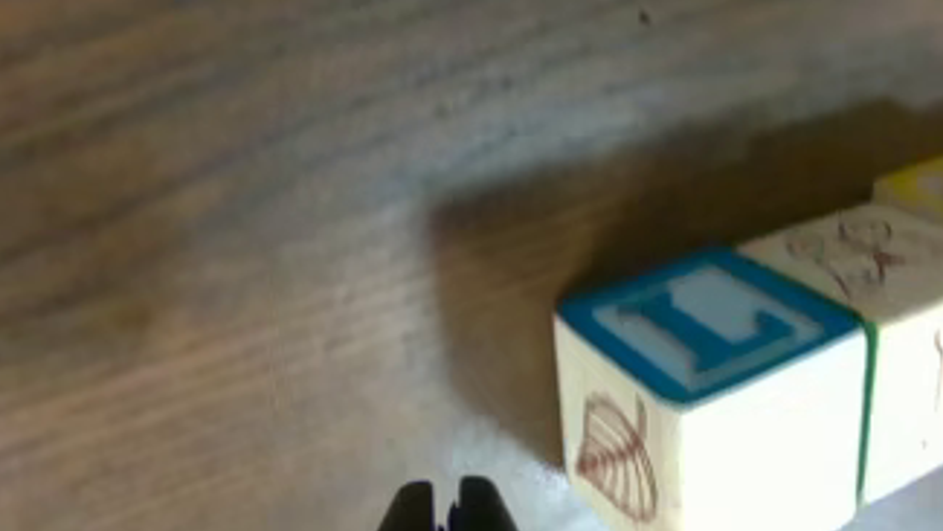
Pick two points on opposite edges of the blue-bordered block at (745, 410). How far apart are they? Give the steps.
True size ~ 4.4 cm
Opposite edges: (569, 472), (862, 370)
Size in the image = sqrt((862 - 569)**2 + (472 - 370)**2) = 310 px
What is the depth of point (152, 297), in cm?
10.7
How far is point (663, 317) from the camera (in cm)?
12.7
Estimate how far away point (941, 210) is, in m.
0.145
